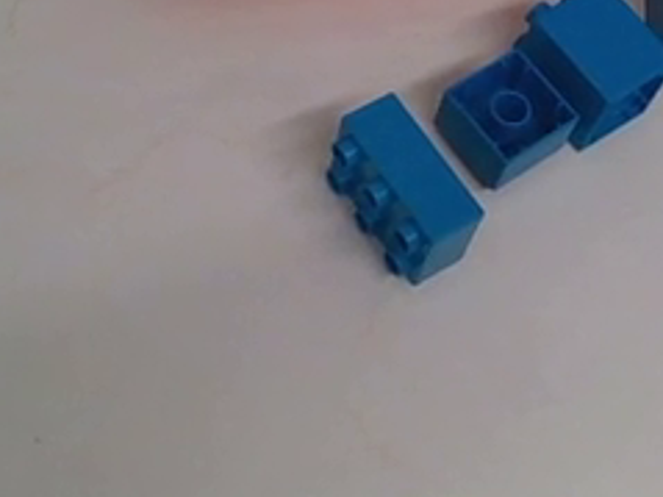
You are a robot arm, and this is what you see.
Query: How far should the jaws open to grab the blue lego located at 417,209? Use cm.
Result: That'd be about 3.4 cm.
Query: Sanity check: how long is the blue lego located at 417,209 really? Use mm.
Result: Approximately 53 mm.
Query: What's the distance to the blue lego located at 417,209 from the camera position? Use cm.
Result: 31.1 cm or so.
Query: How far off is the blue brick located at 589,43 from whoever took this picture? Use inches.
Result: 13.7 in or so.
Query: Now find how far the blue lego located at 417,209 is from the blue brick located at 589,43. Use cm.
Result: Just about 8.5 cm.
